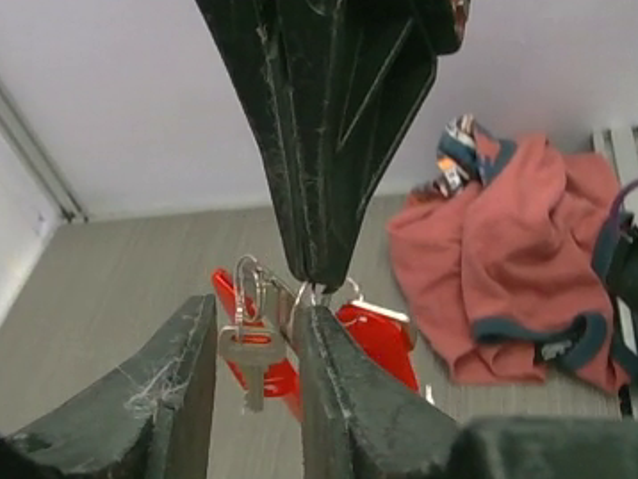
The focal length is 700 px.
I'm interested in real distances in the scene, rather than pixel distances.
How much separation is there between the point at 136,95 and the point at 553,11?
49.0 cm

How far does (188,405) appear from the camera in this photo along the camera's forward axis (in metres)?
0.09

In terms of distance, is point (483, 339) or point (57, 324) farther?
point (57, 324)

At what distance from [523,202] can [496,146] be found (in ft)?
0.29

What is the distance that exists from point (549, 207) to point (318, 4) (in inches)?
20.80

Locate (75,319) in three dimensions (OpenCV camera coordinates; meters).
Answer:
(-0.296, 0.097, 0.828)

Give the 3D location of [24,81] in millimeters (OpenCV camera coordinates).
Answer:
(-383, -206, 875)

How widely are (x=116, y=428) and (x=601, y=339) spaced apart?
56.6 centimetres

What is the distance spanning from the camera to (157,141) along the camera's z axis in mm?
911

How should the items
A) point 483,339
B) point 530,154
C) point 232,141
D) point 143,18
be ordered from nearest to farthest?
point 483,339 < point 530,154 < point 143,18 < point 232,141

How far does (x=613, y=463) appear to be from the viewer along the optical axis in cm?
3.5

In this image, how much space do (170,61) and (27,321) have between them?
1.210ft

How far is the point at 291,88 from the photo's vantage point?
0.18 meters

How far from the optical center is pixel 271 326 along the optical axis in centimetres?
19.7

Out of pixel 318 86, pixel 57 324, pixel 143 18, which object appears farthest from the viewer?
pixel 57 324

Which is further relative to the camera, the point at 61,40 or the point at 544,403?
the point at 61,40

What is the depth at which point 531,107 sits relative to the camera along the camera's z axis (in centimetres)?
79.2

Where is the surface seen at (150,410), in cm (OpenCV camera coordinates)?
(-2.1, 2.1, 8.4)

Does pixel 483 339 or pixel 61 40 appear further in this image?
pixel 61 40

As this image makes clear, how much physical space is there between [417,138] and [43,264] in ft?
1.72

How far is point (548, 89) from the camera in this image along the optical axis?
0.77 m

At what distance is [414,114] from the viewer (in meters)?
0.21

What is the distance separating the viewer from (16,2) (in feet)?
2.60
